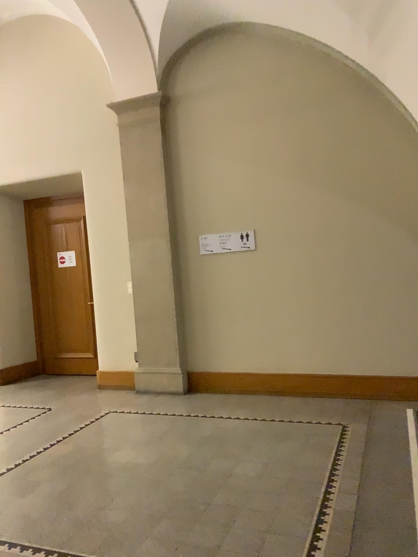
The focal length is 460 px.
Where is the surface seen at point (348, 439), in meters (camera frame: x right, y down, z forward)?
(1.05, 1.25, 3.46)

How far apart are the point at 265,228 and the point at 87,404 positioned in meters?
2.63

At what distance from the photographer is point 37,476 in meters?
3.20

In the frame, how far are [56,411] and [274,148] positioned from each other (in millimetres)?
3483

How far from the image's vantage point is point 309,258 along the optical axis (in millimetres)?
4652

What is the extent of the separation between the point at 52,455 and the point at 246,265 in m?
2.56

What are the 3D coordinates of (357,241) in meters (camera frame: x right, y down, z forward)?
(1.44, -0.30, 4.47)

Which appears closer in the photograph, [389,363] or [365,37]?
[365,37]

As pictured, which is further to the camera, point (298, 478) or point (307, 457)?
point (307, 457)

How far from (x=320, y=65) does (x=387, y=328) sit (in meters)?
2.63

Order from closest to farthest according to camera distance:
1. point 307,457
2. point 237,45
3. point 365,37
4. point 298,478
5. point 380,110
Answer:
point 298,478
point 307,457
point 365,37
point 380,110
point 237,45

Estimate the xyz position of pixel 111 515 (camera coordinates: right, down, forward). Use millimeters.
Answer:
(-555, 1392, 2643)

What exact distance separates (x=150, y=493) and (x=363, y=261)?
2.85 meters

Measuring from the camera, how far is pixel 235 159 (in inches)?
192

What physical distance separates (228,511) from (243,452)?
80 cm

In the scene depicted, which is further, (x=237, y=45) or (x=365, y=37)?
(x=237, y=45)

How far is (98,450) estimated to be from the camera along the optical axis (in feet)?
11.8

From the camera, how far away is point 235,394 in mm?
4871

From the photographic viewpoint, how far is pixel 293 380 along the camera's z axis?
15.5ft

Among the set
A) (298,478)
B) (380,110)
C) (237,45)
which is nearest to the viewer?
(298,478)

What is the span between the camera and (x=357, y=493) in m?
2.68

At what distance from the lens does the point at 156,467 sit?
3230mm

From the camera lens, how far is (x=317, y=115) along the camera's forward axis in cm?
455
